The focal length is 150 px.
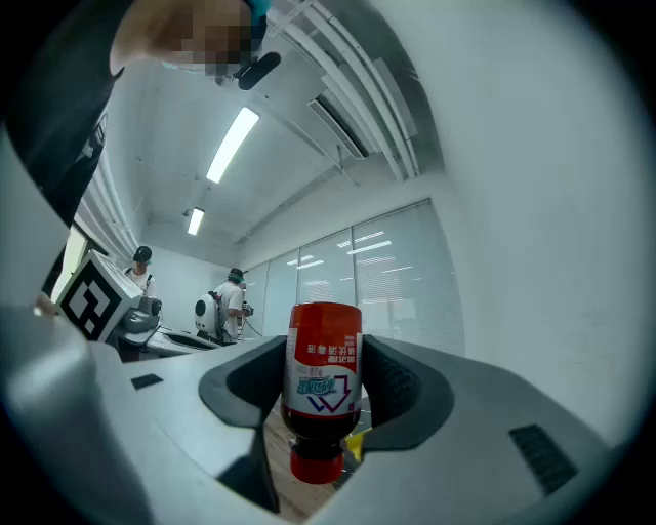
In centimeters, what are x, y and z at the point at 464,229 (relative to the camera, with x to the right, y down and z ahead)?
(133.6, -30.6, 120.3)

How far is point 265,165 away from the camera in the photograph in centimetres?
231.3

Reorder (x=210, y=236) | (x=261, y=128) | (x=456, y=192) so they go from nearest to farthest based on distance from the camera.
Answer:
(x=456, y=192) → (x=261, y=128) → (x=210, y=236)

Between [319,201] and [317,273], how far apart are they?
1381mm

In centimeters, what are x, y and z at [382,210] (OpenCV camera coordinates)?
(71.0, -64.3, 188.1)

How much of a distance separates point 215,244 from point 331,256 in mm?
4119

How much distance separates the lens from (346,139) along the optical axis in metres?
1.47

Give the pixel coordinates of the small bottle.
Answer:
(322, 386)

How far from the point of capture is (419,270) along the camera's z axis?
1443mm

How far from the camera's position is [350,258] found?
6.711 ft

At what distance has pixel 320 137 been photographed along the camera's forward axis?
75.09 inches

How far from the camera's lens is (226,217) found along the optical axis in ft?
11.40

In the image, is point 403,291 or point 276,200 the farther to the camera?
point 276,200

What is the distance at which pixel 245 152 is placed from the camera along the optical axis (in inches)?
79.03

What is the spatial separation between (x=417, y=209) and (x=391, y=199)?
1.255 ft

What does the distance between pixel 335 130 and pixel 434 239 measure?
1.56m

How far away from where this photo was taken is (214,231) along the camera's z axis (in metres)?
3.94

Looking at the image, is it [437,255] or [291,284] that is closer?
[437,255]
